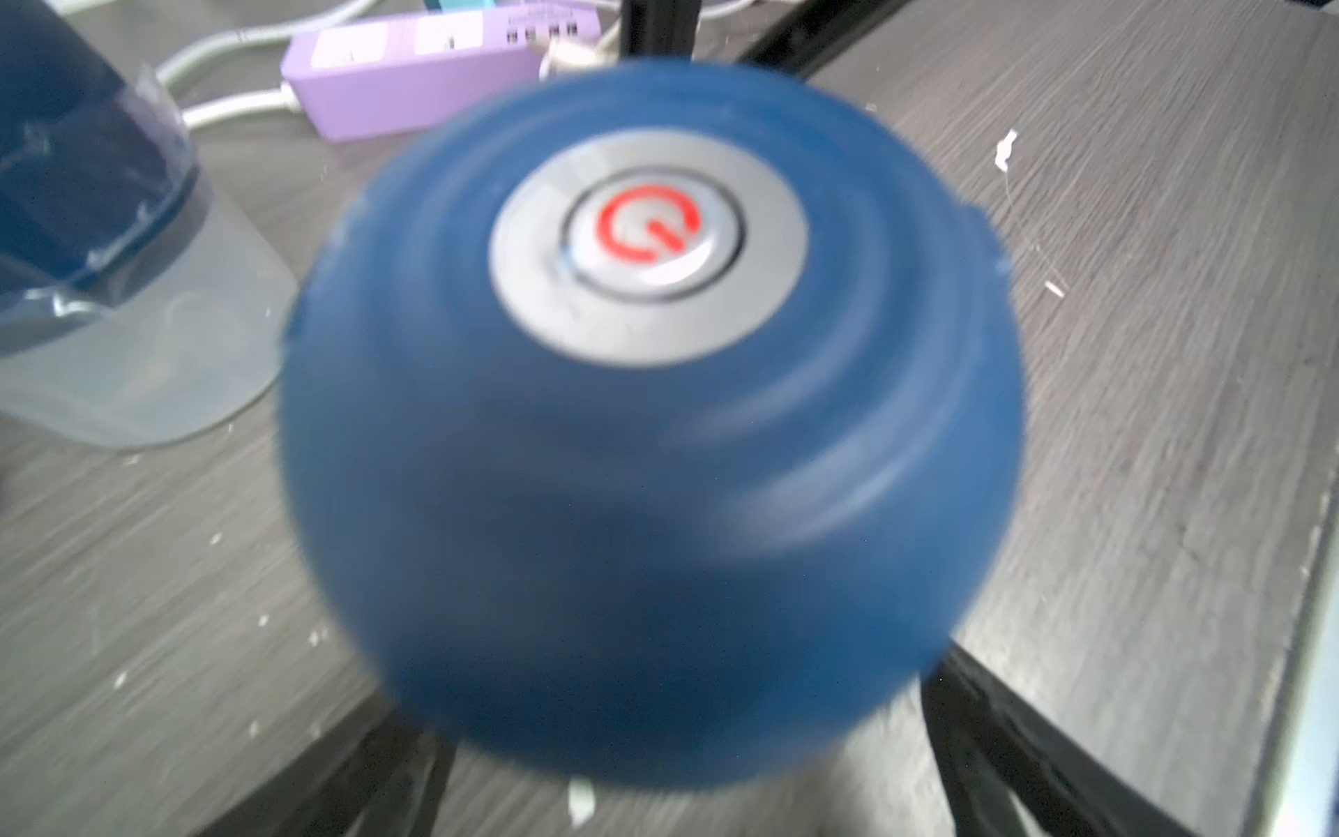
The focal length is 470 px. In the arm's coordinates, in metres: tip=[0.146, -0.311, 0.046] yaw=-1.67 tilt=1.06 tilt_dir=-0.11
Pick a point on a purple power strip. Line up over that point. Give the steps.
Purple power strip: at (383, 74)
Spot straight below the gripper: (681, 683)
Gap right in the image: about -0.146 m
Gap up in the image: about 0.244 m
Image right, in the arm's axes = (cos(yaw), sin(yaw)) = (cos(-1.67), sin(-1.67)) = (-0.099, -0.995)
Image up, in the arm's axes = (-sin(yaw), cos(yaw)) = (0.995, -0.099)
Move = gap right * image right + gap up * image up = -0.146 * (-0.099, -0.995) + 0.244 * (0.995, -0.099) = (0.257, 0.121) m
Target = tip + move = (0.146, -0.311) + (0.257, 0.121) = (0.403, -0.190) m
Length of the move = sqrt(0.257^2 + 0.121^2) = 0.284 m
Lined up before moving (within 0.02 m)? 0.284 >= 0.02, so no
